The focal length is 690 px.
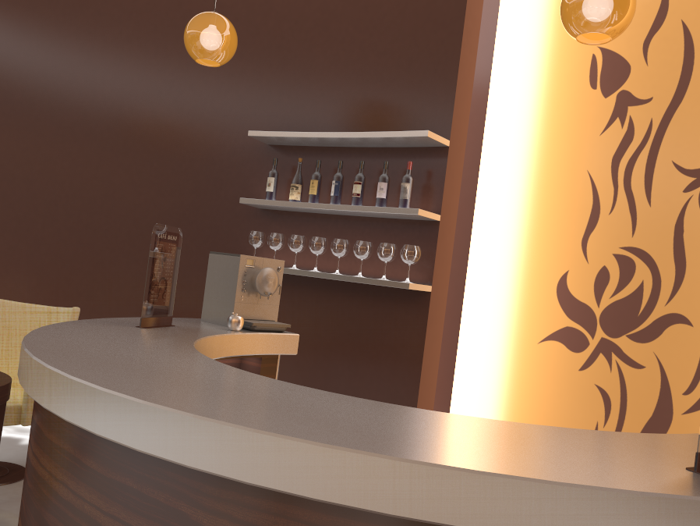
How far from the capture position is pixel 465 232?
557cm

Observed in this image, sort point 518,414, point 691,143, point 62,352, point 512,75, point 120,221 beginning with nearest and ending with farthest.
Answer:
point 62,352 < point 691,143 < point 518,414 < point 512,75 < point 120,221

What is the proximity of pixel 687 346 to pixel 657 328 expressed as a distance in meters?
0.19

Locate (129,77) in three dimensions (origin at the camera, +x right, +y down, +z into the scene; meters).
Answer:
(-1.63, -1.37, 5.17)

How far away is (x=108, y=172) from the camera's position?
5.17 metres

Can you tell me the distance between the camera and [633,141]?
408 cm

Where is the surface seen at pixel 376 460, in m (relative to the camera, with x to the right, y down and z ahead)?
(0.04, 0.33, 1.17)

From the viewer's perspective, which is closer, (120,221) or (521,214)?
(521,214)

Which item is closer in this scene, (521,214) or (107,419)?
(107,419)

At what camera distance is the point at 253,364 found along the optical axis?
3.23 metres

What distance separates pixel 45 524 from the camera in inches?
65.8

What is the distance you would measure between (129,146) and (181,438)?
423cm

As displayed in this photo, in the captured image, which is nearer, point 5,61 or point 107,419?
point 107,419

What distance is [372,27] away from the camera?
449 centimetres

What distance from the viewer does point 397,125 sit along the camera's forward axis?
170 inches

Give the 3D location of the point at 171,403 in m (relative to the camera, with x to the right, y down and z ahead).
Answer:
(-0.35, 0.28, 1.37)

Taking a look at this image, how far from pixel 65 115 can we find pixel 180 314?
1765 mm

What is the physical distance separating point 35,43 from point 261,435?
5047 mm

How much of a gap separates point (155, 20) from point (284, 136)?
1571 millimetres

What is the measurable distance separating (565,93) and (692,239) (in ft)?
4.20

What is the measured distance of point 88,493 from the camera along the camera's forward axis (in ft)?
5.01

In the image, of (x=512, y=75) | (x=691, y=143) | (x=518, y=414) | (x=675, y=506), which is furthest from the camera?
(x=512, y=75)

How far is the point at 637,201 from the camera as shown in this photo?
402cm
